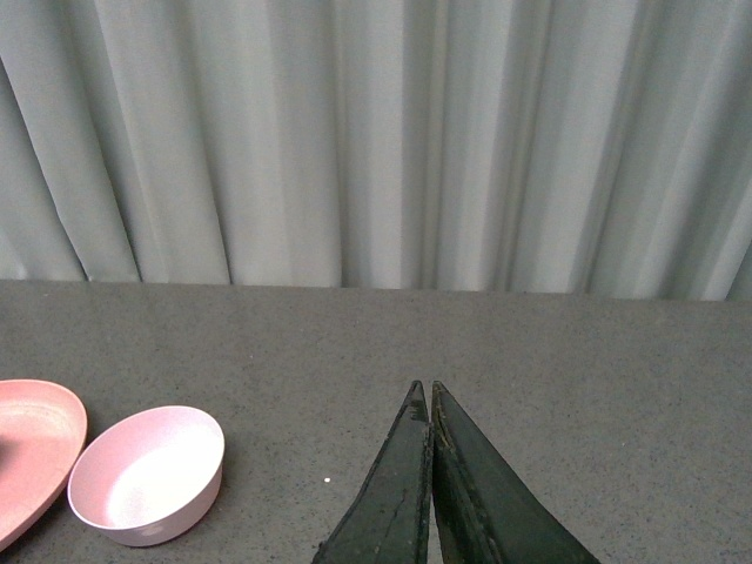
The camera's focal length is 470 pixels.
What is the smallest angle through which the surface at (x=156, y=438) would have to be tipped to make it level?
70°
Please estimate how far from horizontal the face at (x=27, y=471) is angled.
0°
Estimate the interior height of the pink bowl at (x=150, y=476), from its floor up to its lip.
4.6 cm
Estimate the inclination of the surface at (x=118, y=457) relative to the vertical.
20°
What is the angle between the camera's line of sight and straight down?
61°
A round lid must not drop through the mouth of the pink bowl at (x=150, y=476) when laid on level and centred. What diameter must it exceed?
11.0 cm
